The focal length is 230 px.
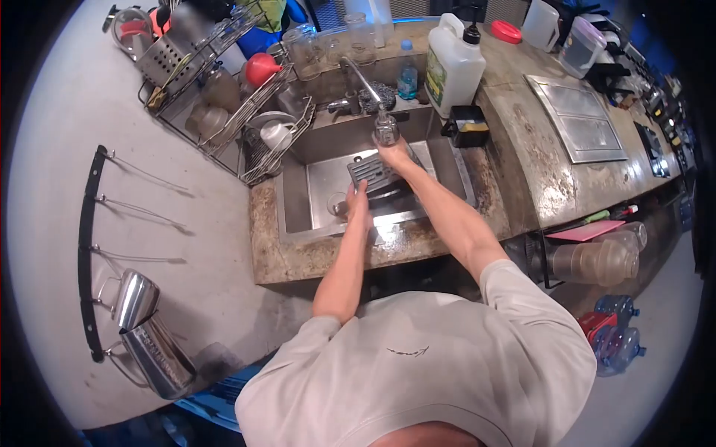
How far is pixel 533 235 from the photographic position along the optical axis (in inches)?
18.39

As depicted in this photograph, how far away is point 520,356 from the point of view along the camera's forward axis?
150 mm

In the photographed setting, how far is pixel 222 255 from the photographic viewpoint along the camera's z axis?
1.763 ft

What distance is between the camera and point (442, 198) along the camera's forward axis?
0.388 metres

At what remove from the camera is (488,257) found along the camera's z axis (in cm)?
29.1

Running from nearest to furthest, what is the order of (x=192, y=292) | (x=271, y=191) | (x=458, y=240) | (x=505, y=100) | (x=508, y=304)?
(x=508, y=304) → (x=458, y=240) → (x=192, y=292) → (x=505, y=100) → (x=271, y=191)

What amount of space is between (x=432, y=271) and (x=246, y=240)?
41.29 inches

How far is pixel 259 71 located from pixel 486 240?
61.7 centimetres

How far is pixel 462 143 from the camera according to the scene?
0.612m

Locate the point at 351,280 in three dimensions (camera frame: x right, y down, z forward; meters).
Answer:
(-0.016, 0.118, 0.444)

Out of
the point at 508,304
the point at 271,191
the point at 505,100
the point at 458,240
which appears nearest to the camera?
the point at 508,304

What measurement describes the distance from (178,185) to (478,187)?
0.793m

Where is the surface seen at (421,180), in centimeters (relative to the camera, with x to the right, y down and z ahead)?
(11.8, -7.8, 42.3)

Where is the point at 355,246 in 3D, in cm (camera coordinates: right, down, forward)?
(-0.8, 5.4, 48.9)

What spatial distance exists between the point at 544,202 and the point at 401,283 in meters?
0.990

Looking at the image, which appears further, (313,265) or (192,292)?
(313,265)

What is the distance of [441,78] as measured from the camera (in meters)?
0.512

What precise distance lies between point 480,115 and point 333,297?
0.693 metres

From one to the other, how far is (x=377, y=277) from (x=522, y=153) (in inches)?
40.74

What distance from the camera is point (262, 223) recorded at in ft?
2.281

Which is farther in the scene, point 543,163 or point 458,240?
point 543,163

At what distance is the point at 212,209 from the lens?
0.521 metres

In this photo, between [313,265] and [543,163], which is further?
[313,265]
